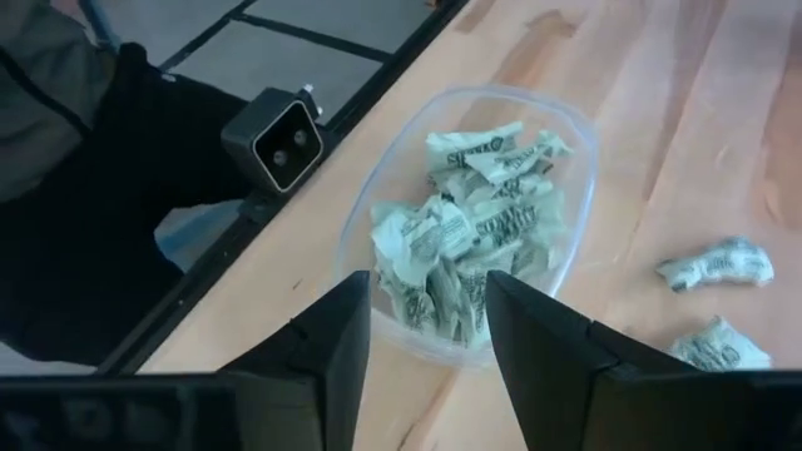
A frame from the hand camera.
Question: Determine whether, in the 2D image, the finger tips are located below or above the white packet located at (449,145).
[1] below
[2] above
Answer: [1]

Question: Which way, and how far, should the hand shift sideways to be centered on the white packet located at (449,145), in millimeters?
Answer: right 15 mm

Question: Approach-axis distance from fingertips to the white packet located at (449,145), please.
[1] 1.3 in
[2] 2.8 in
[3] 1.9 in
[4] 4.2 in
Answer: [4]

